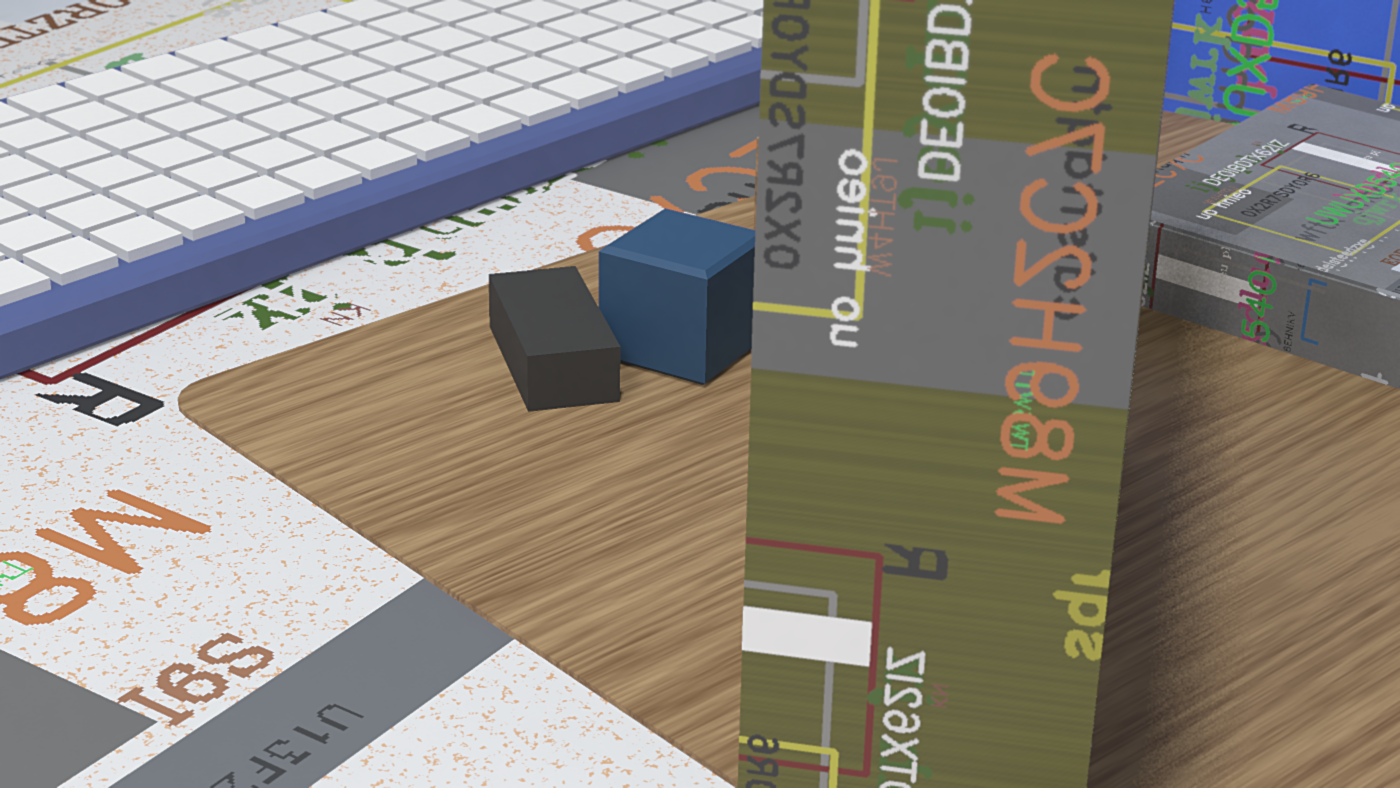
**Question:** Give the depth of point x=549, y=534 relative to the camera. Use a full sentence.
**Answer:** Looking through the camera, point x=549, y=534 is about 51.2 cm away.

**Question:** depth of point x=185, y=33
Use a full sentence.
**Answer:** The distance from the camera to point x=185, y=33 comes out to 79.3 cm.

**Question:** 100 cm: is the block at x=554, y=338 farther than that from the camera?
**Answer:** No.

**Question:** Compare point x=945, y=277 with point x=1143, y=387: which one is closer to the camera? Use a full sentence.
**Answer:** Of point x=945, y=277 and point x=1143, y=387, the one in front from the camera's view is point x=945, y=277.

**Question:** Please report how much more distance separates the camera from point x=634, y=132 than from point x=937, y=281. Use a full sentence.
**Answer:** From the camera, point x=634, y=132 is more distant than point x=937, y=281 by 34.5 cm.

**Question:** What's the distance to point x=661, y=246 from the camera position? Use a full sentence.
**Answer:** The scene depth at point x=661, y=246 is 57.3 cm.

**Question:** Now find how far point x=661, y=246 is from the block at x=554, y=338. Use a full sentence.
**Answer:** A straight line from the block at x=554, y=338 to point x=661, y=246 would be 3.4 cm long.

